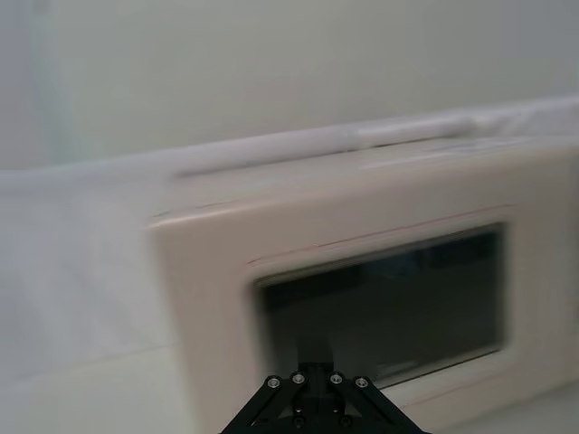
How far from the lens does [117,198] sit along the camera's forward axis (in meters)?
0.481

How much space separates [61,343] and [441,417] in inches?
19.69

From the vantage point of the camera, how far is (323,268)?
25.7 centimetres

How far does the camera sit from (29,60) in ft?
1.707

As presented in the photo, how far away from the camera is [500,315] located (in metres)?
0.317

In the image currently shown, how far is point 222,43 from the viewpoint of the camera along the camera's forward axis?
585 millimetres

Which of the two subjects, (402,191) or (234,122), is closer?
(402,191)

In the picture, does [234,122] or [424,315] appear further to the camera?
[234,122]

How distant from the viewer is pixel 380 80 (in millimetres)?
674

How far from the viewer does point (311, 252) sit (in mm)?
250

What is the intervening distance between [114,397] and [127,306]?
12.4 centimetres

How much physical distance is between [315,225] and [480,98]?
26.77 inches

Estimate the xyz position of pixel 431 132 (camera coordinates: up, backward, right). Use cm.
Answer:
(13.7, -57.6, 22.2)

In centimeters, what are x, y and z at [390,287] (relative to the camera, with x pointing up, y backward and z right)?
(-5.4, -27.9, 7.6)

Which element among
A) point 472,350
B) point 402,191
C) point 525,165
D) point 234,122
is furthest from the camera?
point 234,122

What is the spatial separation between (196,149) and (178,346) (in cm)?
32.5

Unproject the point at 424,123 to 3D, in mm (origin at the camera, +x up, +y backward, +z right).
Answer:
(151, -574, 212)

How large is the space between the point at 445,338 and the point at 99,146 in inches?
22.24

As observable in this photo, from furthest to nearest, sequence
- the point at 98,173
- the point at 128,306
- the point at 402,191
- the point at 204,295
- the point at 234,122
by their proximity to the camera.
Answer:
1. the point at 234,122
2. the point at 128,306
3. the point at 98,173
4. the point at 402,191
5. the point at 204,295

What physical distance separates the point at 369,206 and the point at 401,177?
0.106ft

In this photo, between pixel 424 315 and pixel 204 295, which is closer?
pixel 204 295

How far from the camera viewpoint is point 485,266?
0.300 meters

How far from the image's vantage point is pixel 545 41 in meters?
0.768
